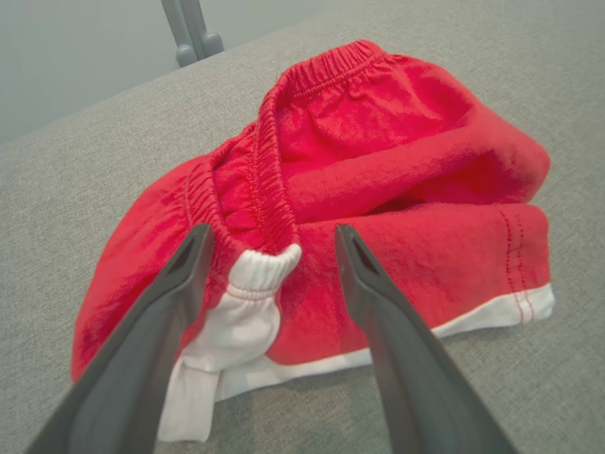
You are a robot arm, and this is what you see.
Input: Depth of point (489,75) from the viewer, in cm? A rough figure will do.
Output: About 25 centimetres
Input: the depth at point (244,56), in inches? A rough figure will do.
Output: About 11 inches
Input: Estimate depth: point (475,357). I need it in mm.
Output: About 154 millimetres
